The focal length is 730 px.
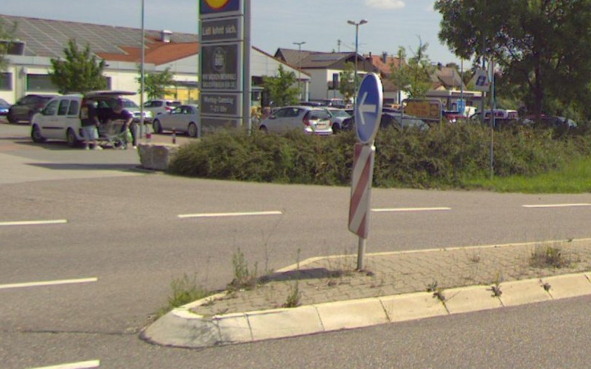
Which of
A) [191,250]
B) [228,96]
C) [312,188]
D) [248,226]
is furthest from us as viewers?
[228,96]

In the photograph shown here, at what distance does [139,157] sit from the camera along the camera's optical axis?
62.4 ft

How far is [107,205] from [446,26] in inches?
548

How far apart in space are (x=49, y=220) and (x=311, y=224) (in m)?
3.34

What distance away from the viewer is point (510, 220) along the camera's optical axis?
10.1 meters

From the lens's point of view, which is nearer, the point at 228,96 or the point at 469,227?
the point at 469,227

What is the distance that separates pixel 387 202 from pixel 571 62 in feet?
38.6

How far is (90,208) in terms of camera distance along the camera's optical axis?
11.6 m

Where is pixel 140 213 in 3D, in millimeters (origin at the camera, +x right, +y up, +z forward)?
(-2084, -376, 10921)

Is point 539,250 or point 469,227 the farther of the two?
point 469,227

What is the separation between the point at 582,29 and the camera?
65.9 ft

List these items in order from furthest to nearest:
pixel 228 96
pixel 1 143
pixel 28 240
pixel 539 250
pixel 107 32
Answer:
pixel 107 32
pixel 1 143
pixel 228 96
pixel 28 240
pixel 539 250

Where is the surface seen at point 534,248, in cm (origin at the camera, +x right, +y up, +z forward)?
(225, -60, 666)

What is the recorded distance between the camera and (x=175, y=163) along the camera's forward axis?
18.0 meters

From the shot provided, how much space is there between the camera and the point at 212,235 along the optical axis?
9.21 m

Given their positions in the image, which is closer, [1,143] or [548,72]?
[548,72]

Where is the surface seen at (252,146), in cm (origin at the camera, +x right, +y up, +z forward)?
(-92, 83, 1715)

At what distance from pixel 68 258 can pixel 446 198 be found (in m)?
7.14

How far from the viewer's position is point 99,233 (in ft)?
31.3

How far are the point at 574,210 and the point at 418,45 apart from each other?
33953mm

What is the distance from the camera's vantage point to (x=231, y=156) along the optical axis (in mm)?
17113

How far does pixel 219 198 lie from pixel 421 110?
7.41 metres

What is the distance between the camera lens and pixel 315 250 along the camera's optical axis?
7263 mm
